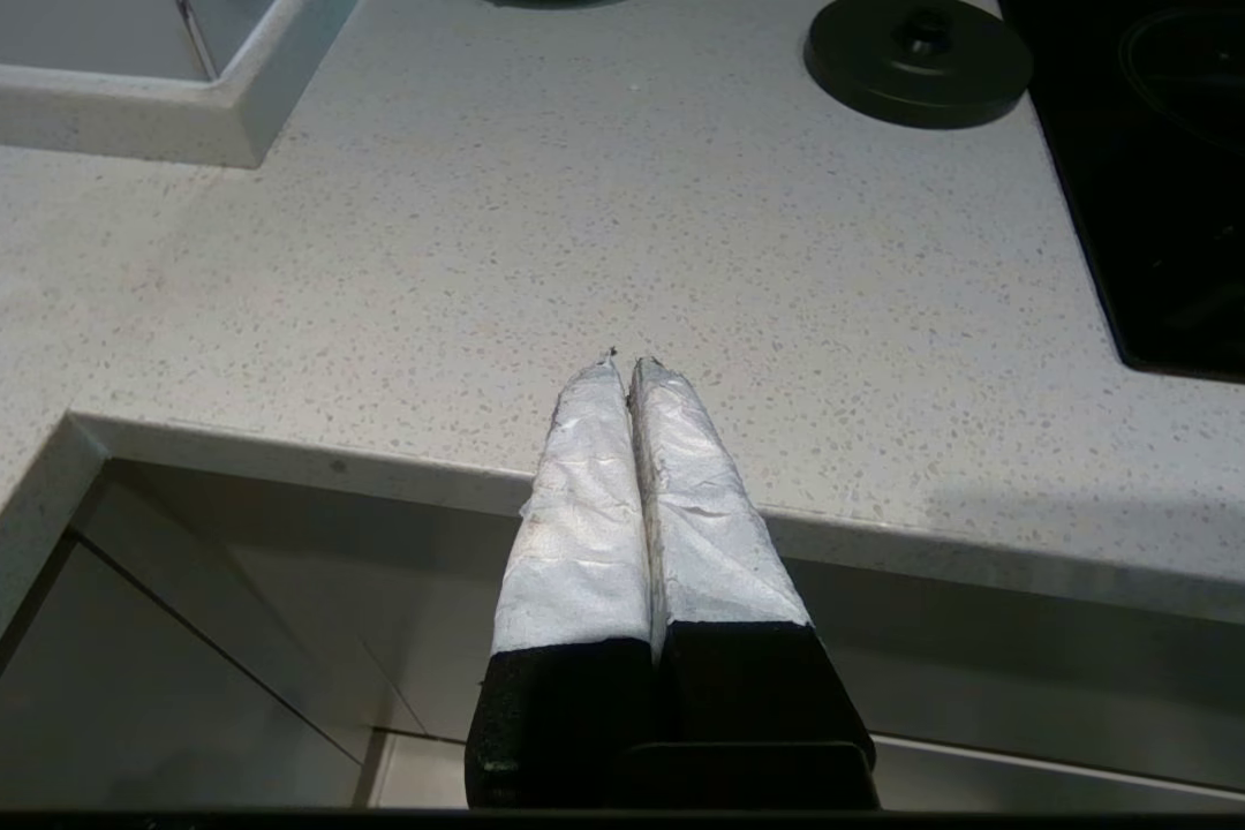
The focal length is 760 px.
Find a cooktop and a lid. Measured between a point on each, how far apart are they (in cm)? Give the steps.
Cooktop: at (1164, 76), depth ≈ 48.0 cm
Lid: at (919, 61), depth ≈ 46.8 cm
Offset across the image ≈ 16.5 cm
Depth offset = 48.0 - 46.8 = 1.2 cm
Total distance = √(offset across the image² + depth offset²) = √(16.5² + 1.2²) = 16.5 cm
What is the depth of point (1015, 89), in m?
0.46
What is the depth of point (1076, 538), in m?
0.30
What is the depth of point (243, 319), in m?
0.37
